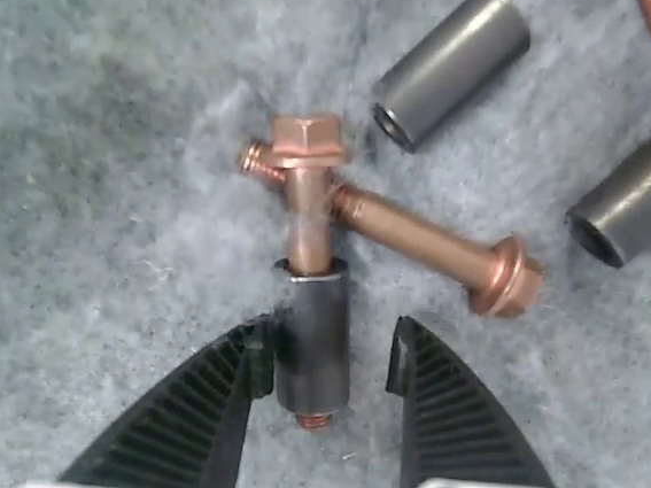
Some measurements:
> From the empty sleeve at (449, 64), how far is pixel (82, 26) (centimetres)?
Straight line: 8.6 centimetres.
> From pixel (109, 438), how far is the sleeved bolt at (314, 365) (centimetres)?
Straight line: 5.0 centimetres.
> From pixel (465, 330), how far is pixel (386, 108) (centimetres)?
Straight line: 5.9 centimetres.
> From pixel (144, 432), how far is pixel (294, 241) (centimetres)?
Straight line: 5.2 centimetres.
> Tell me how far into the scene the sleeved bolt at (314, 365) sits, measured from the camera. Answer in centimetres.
The camera is 12.3 centimetres from the sleeved bolt at (314, 365).
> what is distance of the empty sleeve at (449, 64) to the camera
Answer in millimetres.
Maybe 116 millimetres.
